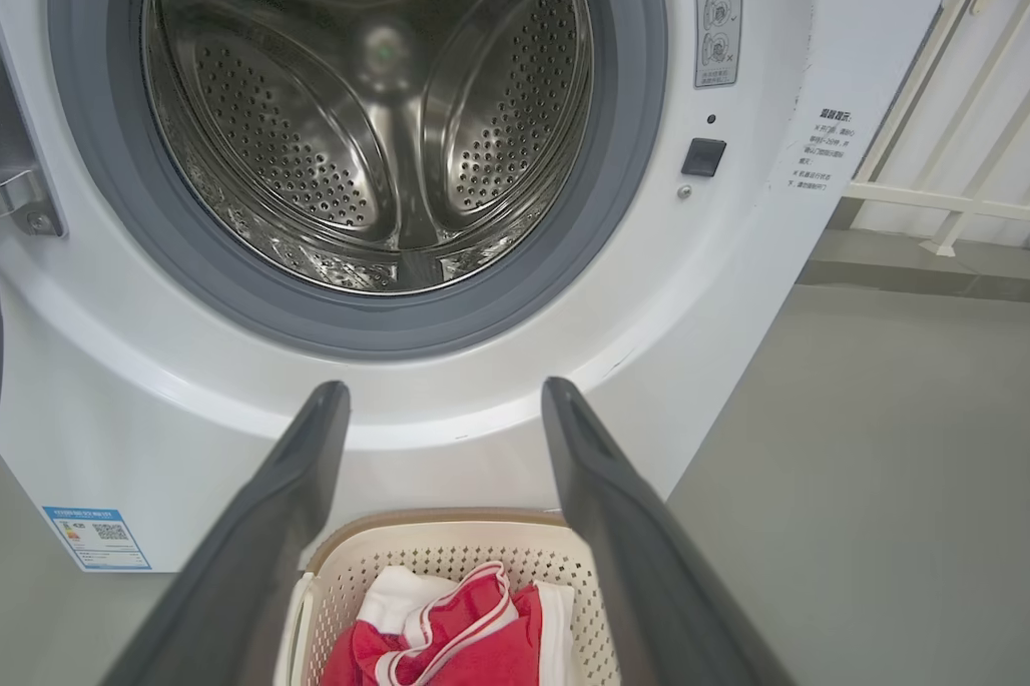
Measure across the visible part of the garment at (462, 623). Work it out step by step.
Actual size ≈ 19.3 cm
Edges: (355, 623), (570, 623)
Size in the image = 570 - 355 = 215 px
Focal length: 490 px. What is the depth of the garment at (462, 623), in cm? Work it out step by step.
Distance from the camera = focal length × actual size / size in the image = 490 × 19.3 / 215 = 44.0 cm
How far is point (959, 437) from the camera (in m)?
0.97
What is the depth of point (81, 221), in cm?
29.1
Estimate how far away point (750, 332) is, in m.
0.35
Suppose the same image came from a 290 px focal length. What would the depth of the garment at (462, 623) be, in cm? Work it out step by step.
Distance from the camera = focal length × actual size / size in the image = 290 × 19.3 / 215 = 26.0 cm
